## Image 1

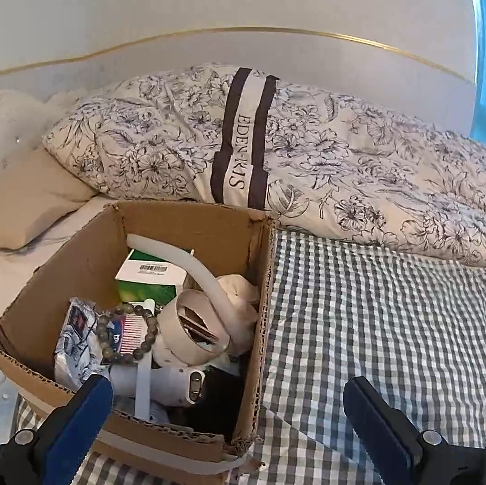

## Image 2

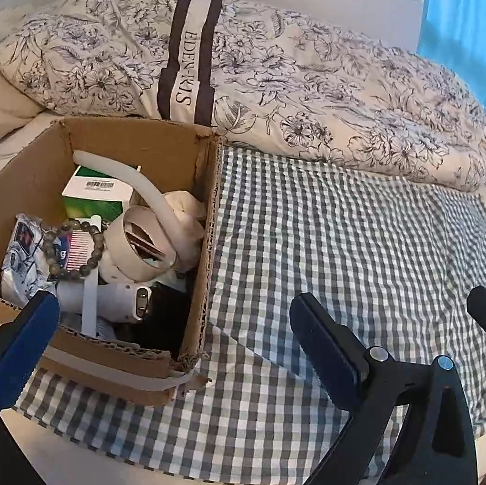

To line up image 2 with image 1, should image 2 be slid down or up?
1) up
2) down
2
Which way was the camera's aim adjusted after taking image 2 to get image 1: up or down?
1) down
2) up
2
